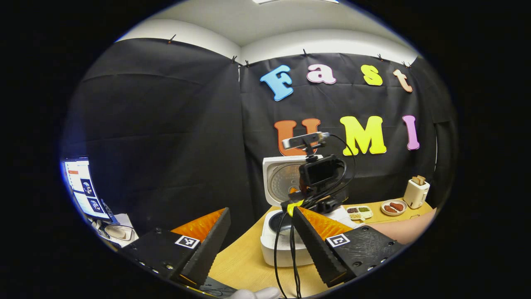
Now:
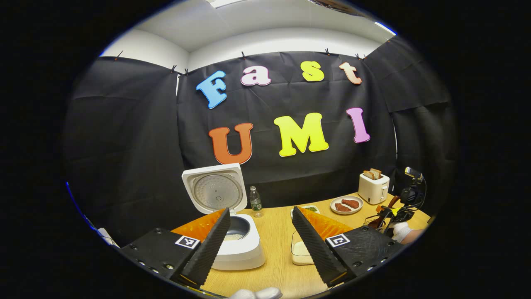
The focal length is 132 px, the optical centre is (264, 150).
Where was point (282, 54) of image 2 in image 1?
[341, 55]
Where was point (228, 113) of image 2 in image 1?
[295, 107]
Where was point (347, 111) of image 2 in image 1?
[403, 118]
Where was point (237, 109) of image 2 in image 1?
[304, 104]
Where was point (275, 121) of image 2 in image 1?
[341, 120]
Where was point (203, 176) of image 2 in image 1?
[285, 165]
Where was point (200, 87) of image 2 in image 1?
[265, 79]
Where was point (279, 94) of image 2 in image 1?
[344, 94]
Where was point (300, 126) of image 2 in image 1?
[363, 127]
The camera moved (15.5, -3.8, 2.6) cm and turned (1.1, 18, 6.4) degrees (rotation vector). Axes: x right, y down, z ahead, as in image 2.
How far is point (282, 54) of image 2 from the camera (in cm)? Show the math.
Match in image 1: (341, 55)
Lens distortion: too large to triangulate
Depth ≈ 78.8 cm
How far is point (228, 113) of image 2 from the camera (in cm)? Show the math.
Match in image 1: (295, 107)
Lens distortion: too large to triangulate
Depth ≈ 84.6 cm
